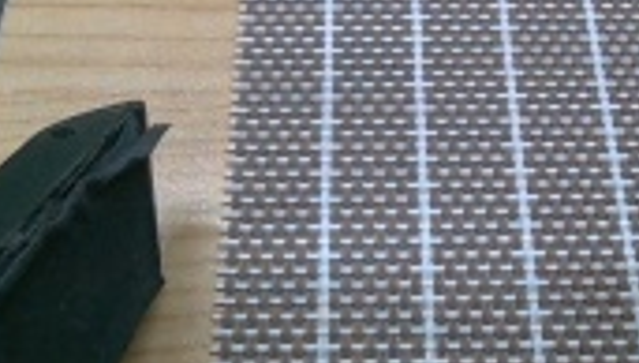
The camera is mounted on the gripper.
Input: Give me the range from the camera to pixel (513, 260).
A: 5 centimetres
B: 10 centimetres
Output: B
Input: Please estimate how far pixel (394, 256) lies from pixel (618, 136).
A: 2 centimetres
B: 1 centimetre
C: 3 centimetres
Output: C
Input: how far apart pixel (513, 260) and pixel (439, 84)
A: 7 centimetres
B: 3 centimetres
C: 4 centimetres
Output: B
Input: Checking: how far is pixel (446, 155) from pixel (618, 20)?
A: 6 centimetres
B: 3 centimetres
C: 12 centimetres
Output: B
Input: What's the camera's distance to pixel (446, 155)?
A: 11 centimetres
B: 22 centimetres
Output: A
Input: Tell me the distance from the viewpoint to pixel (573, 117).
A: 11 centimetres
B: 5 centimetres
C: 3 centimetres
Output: A
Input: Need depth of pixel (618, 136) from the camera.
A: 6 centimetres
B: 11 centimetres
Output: B
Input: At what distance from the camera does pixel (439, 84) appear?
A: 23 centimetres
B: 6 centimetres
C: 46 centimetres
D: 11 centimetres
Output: D
